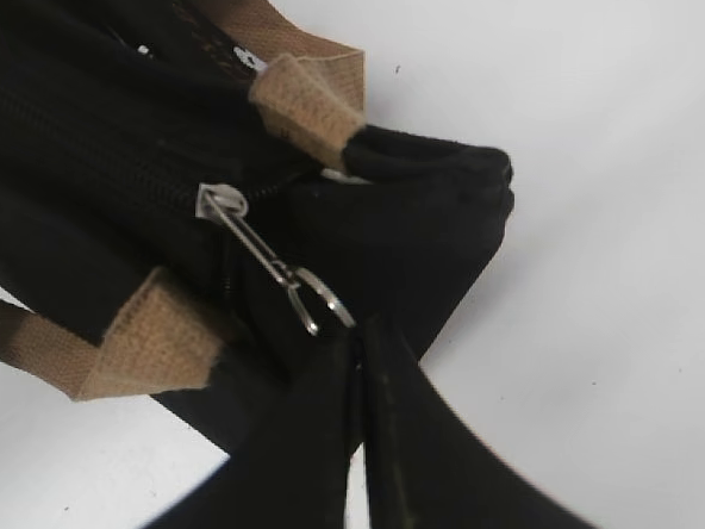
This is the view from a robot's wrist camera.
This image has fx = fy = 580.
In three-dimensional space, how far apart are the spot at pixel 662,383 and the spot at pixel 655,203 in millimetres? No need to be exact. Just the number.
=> 90
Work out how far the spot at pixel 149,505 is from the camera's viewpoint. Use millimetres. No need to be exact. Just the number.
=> 304
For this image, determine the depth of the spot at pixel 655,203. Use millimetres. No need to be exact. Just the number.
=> 295
